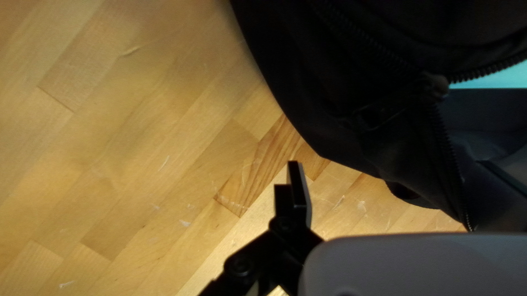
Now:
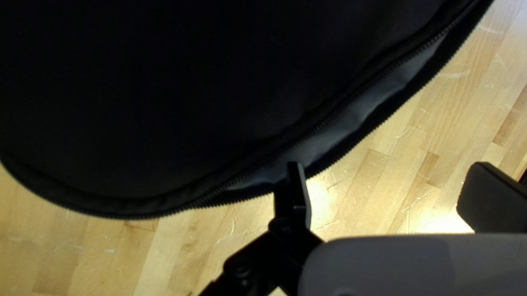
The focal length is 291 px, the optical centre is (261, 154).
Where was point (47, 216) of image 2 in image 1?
[142, 159]
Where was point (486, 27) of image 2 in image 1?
out of view
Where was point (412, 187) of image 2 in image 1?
hidden
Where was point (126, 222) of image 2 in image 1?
[216, 196]
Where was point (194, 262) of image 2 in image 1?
hidden
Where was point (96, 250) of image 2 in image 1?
[171, 218]
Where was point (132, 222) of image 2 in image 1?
[223, 198]
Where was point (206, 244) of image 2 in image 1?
hidden
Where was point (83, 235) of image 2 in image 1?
[166, 194]
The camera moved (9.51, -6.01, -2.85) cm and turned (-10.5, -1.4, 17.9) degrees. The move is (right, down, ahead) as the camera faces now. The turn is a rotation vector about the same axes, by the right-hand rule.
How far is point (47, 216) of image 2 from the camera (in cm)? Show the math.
In image 1: (142, 159)
Lens distortion: small
With the camera's turn undone = (142, 159) rotated by (10.5, 1.4, -17.9) degrees = (149, 142)
Parallax in x = 149 - 47 = 102 px
Pixels from centre = 149 - 261 = -112 px
Depth = (focal length × move right - pixels from centre × move ahead) / parallax = (291 × 9.51 - (-112) × (-2.85)) / 102 = (2767.41 - 319.2) / 102 = 2448.21 / 102 = 24.0 cm
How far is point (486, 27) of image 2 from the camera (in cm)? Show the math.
In image 1: out of view, so can't triangulate
Estimated depth ≈ 27.3 cm
